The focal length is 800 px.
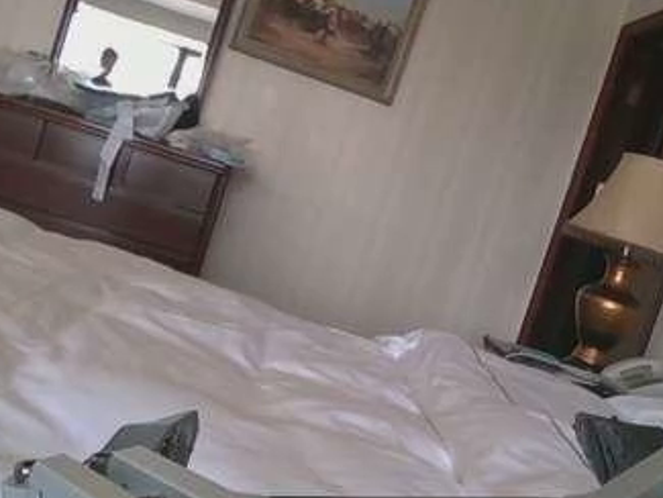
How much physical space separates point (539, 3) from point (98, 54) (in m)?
2.11

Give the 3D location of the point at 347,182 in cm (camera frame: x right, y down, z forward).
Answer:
(8.0, -32.1, 386.1)

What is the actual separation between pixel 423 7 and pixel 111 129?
159.5 cm

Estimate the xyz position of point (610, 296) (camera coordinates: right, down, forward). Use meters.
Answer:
(0.926, 0.159, 2.621)

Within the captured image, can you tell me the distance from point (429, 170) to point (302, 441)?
306.9 centimetres

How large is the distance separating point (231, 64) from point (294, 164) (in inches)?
21.79

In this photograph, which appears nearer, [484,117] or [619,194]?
[619,194]

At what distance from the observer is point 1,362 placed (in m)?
0.88

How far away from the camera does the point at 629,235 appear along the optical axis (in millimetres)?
2486

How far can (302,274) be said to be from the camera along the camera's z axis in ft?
12.74

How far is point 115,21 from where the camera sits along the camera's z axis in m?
3.65

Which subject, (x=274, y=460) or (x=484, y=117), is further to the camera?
(x=484, y=117)

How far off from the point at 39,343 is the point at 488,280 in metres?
3.19

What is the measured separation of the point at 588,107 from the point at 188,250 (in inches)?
81.91

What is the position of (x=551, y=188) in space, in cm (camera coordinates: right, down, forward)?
(109.6, -30.0, 394.5)

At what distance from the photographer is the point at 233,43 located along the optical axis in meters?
3.74

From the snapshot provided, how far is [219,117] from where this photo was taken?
12.392 ft

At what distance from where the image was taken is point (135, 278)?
64.75 inches

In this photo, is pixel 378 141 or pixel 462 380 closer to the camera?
pixel 462 380

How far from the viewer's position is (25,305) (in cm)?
114.2

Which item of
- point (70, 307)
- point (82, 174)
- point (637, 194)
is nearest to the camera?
point (70, 307)

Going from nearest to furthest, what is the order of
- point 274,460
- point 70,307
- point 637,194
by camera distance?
point 274,460
point 70,307
point 637,194

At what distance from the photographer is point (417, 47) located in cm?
382.8
